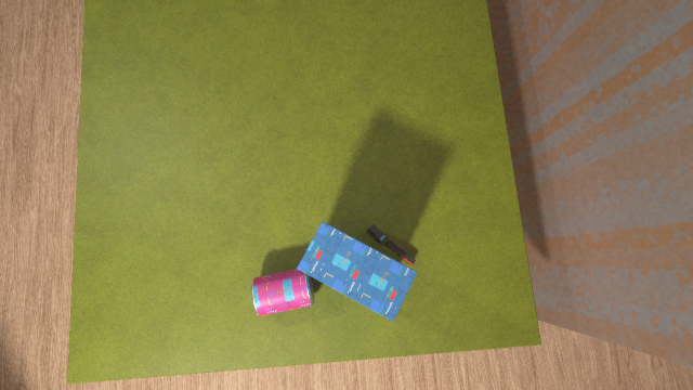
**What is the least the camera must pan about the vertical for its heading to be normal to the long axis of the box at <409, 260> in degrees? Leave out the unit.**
39

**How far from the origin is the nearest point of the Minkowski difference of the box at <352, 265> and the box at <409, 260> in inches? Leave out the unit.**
0.9

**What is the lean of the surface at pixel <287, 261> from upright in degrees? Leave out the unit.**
90

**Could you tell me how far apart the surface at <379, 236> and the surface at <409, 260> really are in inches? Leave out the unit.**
3.9

